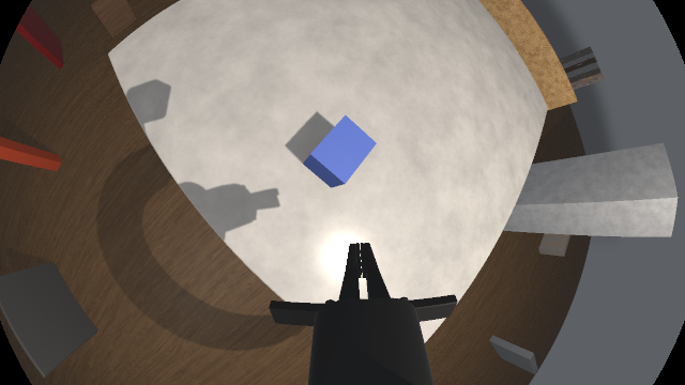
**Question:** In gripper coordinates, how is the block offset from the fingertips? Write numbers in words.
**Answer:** two centimetres to the left / three centimetres up / eleven centimetres forward

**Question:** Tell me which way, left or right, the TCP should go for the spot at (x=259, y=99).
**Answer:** left

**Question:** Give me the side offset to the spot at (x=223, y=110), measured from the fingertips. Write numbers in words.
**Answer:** sixteen centimetres to the left

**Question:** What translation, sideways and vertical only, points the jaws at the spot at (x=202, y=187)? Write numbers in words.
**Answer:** eighteen centimetres to the left / zero centimetres up

